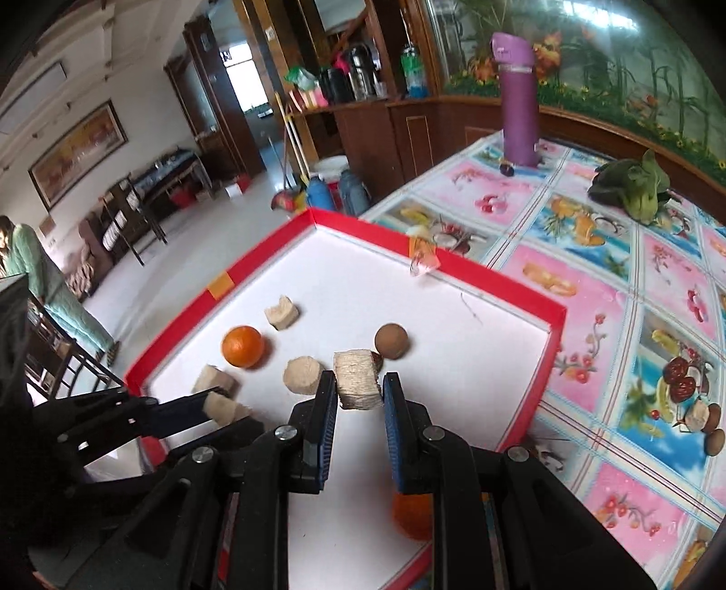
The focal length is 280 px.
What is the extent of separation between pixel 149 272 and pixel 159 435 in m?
2.91

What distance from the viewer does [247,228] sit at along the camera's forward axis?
213.2 cm

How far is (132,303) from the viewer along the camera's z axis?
1.91 metres

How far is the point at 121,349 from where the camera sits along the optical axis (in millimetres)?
1532

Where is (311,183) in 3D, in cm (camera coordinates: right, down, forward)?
(-29.4, -74.4, 155.5)

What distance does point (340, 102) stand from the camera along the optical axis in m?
1.29

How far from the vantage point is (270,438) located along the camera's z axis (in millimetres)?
76

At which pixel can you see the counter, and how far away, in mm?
[590,254], 208 mm

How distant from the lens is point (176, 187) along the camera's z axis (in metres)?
3.02

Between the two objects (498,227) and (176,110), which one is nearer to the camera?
(498,227)

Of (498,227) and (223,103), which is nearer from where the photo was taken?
(498,227)

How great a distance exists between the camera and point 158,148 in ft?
9.88

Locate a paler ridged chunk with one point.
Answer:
[356,379]

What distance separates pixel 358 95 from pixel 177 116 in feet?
12.71

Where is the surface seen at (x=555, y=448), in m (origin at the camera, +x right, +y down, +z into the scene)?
(0.119, 0.086, 0.122)

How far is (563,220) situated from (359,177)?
1.46m

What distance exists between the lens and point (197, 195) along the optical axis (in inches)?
126.63

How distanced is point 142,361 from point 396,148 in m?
1.45
